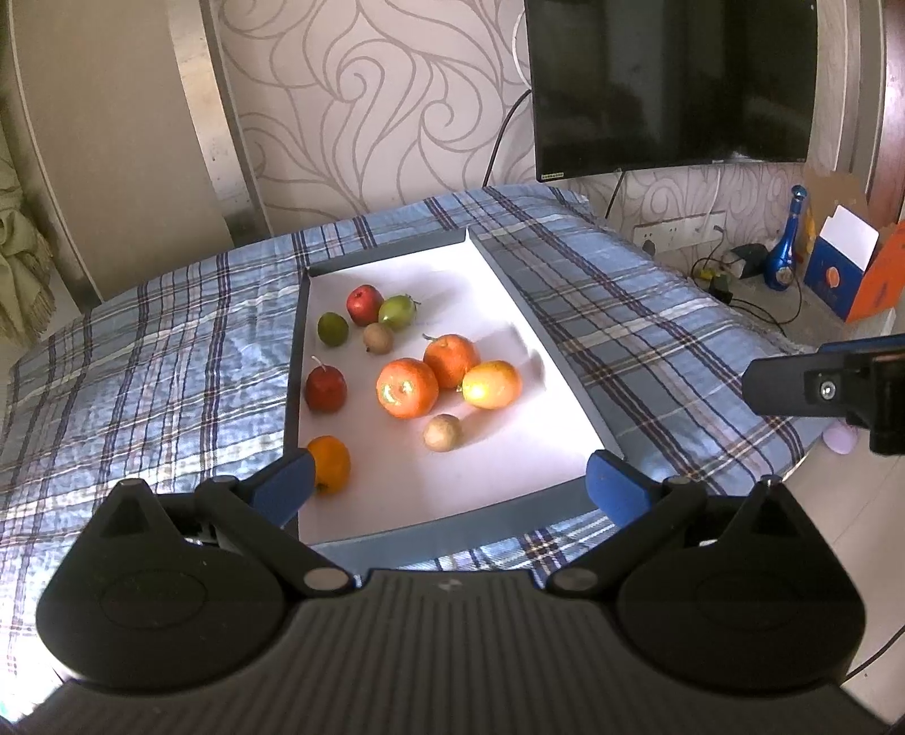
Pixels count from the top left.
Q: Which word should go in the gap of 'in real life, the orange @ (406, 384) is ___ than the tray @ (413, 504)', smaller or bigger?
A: smaller
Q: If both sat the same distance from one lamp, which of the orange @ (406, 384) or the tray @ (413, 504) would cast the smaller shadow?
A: the orange
